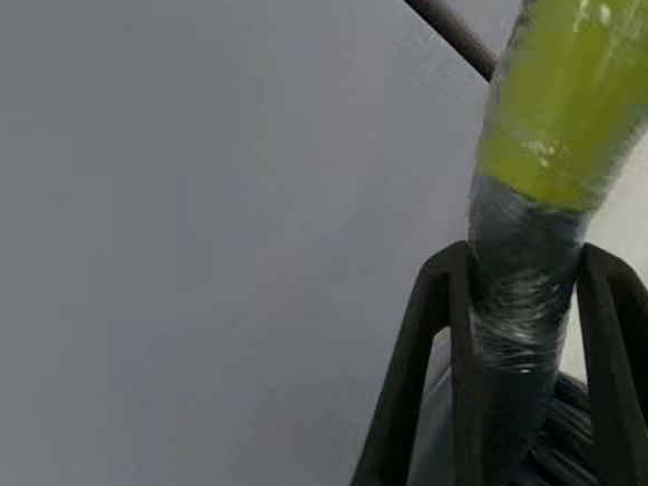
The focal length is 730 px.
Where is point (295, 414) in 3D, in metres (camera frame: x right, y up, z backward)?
(-0.008, -0.051, -0.215)

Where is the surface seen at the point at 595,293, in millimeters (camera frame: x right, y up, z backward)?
(41, -8, -105)

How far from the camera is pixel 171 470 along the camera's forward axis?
0.664 feet

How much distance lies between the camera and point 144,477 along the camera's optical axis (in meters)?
0.198

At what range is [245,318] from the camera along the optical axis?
0.185 m

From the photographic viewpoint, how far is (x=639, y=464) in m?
0.077

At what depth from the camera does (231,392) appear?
0.197 meters

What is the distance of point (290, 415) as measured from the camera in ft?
0.705

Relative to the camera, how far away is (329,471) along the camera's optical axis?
24.0 cm

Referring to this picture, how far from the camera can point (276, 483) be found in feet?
0.748

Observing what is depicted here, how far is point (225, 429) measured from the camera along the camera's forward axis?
20.4 cm

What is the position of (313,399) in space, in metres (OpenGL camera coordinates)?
(-0.002, -0.046, -0.215)
